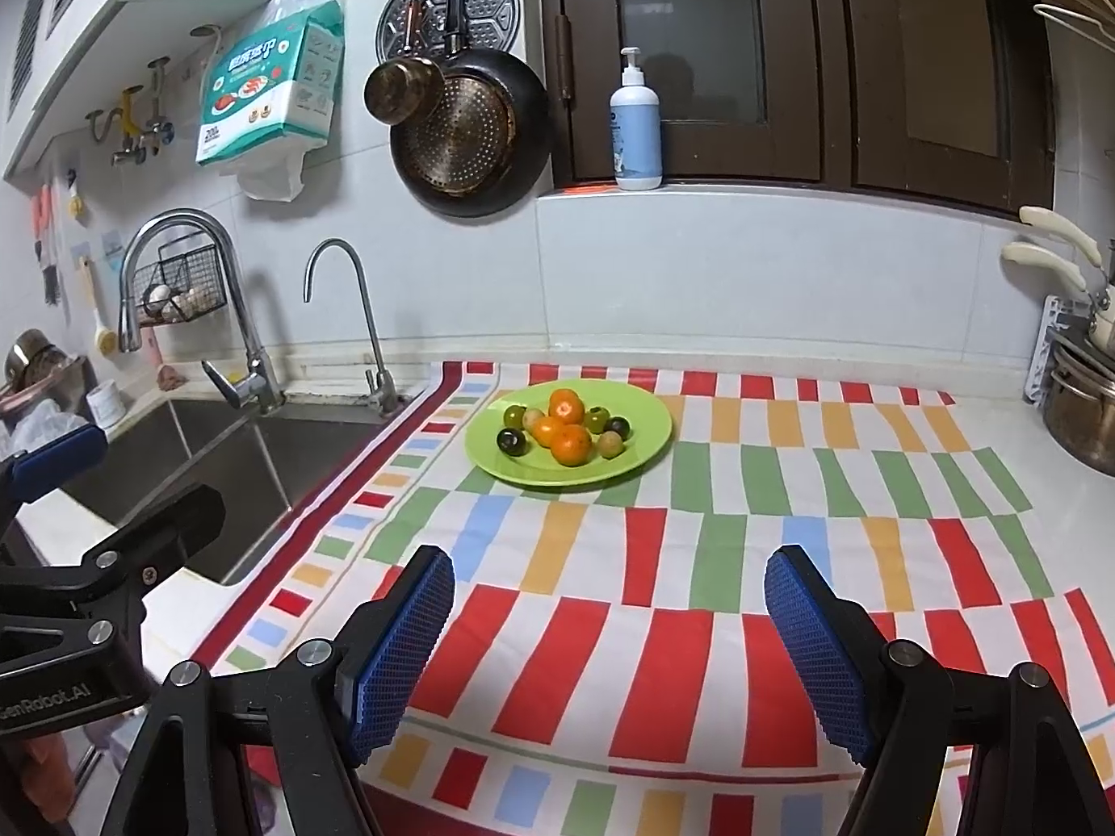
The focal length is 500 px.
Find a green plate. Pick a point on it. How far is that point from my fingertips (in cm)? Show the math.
Where the fingertips would meet: pixel (614, 551), depth ≈ 12.9 cm
Green plate: pixel (640, 407), depth ≈ 56.1 cm
Forward = object depth - fingertip depth = 56.1 - 12.9 = 43.2 cm
Right of the fingertips ≈ 3.3 cm
Down from the fingertips ≈ -4.4 cm
Distance = sqrt(forward^2 + right^2 + down^2) = sqrt(43.2^2 + 3.3^2 + (-4.4)^2) = 43.5 cm
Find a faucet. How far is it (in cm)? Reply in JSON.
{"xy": [259, 386], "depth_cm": 66.6}
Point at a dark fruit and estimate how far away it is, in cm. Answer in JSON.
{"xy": [510, 440], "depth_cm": 49.6}
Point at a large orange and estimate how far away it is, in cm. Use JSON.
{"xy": [572, 444], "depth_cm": 47.2}
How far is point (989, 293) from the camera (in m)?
0.515
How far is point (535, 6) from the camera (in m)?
0.484
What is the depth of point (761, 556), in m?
0.364
